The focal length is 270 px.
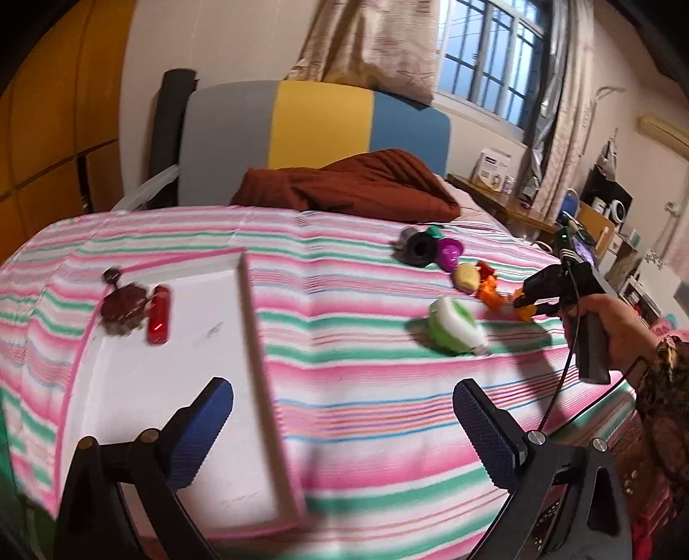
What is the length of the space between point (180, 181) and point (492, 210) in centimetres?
134.7

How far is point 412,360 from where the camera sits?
25.4cm

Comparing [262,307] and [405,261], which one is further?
[405,261]

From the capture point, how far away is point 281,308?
0.284m

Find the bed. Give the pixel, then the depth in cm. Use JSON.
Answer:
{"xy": [344, 367], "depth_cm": 23.8}

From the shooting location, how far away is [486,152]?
3.438 feet

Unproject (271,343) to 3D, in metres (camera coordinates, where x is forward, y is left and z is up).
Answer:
(0.244, 0.067, -0.039)

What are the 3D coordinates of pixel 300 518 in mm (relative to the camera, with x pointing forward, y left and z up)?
(107, 23, -118)

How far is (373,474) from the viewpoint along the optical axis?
0.163m

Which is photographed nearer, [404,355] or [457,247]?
[404,355]

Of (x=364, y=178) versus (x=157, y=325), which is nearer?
(x=157, y=325)

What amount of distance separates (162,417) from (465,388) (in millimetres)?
213

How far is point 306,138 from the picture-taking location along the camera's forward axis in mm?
861

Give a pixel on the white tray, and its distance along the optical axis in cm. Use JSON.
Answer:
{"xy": [142, 370], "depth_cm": 18.7}

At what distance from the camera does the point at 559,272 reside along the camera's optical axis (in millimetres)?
246

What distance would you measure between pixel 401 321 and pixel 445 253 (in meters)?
0.188

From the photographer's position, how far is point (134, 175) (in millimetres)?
974

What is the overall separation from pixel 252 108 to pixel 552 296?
3.552 ft

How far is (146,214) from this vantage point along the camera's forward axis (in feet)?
1.428
